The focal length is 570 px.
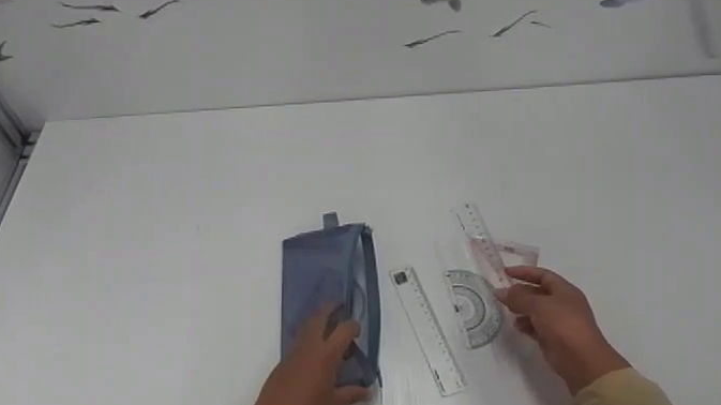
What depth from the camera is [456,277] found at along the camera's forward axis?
706 mm

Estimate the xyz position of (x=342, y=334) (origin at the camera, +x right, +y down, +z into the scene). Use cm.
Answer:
(-1.9, 12.7, 55.5)

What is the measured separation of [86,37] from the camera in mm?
791

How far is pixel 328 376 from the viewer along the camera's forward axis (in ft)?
1.746

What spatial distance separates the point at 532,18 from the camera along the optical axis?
805 mm

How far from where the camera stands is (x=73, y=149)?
2.843ft

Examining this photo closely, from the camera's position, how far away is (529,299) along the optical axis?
0.568 m

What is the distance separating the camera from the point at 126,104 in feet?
2.901

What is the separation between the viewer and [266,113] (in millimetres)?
891

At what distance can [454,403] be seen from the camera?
61.6 centimetres

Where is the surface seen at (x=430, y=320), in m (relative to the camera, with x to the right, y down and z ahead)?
(0.079, 0.135, 0.672)
